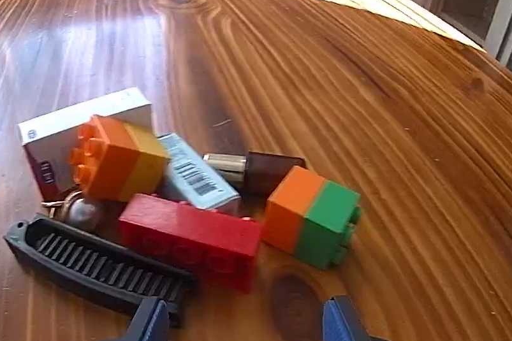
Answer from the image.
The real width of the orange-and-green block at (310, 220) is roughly 0.044 meters.
